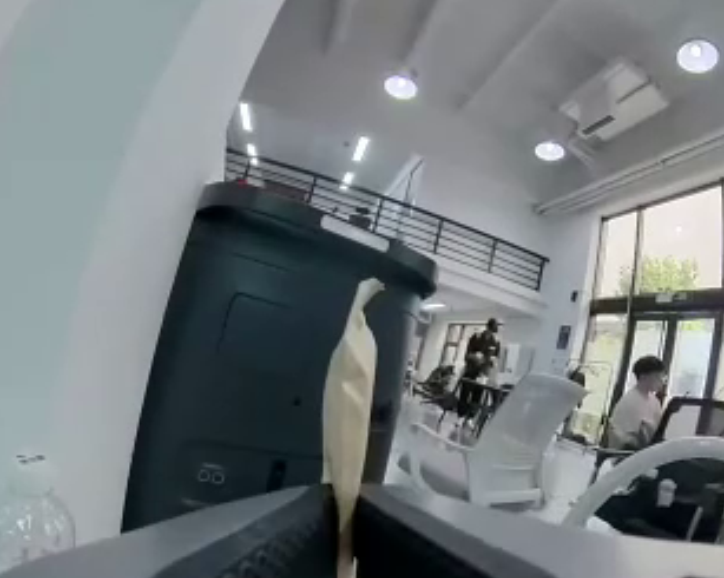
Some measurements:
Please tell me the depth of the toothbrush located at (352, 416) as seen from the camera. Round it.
That's 10 cm.

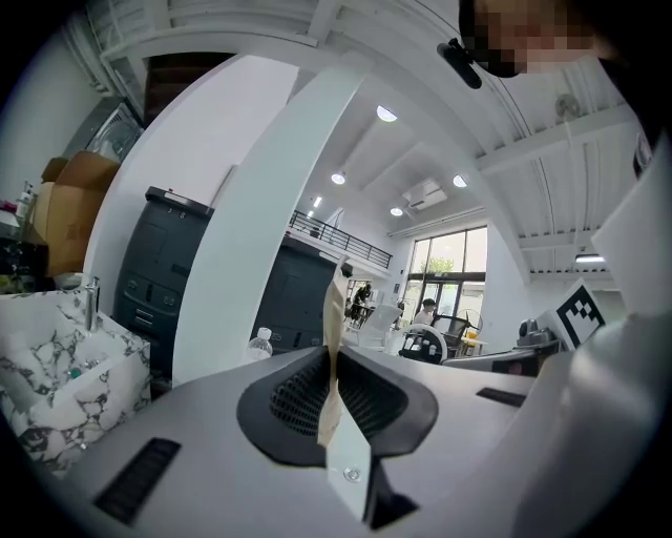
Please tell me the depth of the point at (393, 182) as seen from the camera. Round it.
That's 539 cm.

